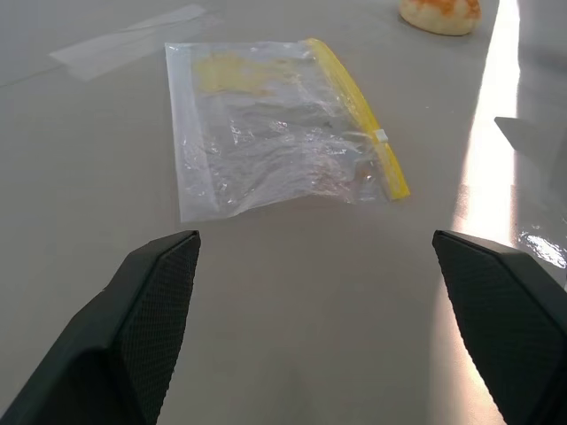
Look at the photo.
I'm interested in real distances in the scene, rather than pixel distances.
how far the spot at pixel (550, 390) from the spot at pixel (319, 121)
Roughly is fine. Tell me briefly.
About 17 centimetres, straight-line.
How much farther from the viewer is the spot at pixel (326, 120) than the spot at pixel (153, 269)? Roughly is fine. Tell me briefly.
About 14 centimetres.
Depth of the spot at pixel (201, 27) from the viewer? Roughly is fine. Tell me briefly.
It's roughly 31 centimetres from the lens.
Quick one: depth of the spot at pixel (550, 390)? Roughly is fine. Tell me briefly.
It's roughly 6 centimetres from the lens.
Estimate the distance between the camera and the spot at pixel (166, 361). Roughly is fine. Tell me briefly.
7 centimetres or so.
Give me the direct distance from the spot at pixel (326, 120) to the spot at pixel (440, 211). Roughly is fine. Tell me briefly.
Around 8 centimetres.
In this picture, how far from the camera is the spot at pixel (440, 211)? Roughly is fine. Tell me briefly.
Looks like 19 centimetres.
